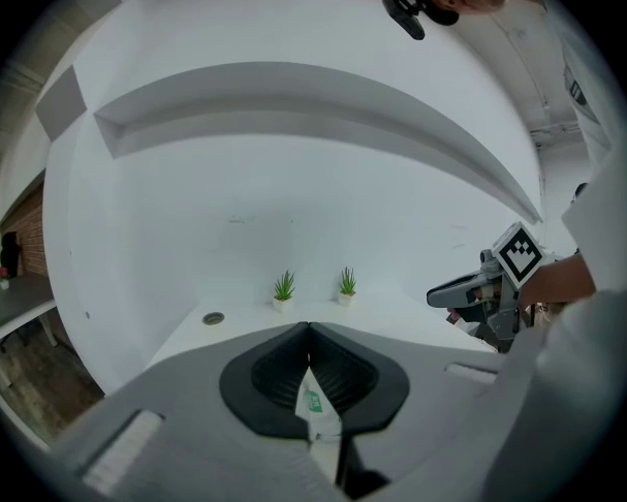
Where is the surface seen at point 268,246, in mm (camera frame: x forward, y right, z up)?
(485, -145, 15)

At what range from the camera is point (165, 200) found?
384mm

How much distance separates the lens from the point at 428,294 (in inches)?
8.95

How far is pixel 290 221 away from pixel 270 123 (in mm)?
343

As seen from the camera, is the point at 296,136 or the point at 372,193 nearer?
the point at 296,136

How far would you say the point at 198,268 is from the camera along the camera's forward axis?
44.6cm

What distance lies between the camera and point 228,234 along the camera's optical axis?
45.3cm

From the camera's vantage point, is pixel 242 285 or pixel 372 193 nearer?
pixel 242 285

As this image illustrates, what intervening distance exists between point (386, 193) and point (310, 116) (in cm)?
39.4

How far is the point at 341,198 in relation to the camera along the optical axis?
0.509 meters

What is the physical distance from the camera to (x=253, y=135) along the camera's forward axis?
41.4 cm

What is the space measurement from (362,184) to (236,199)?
428 millimetres

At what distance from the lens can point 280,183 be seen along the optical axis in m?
0.460

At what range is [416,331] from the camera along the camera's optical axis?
383mm

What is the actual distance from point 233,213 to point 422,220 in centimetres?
74.5

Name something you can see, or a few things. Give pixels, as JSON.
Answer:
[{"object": "pack", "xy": [315, 405]}]

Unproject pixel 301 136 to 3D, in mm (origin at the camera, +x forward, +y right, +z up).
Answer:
(446, -39, 379)
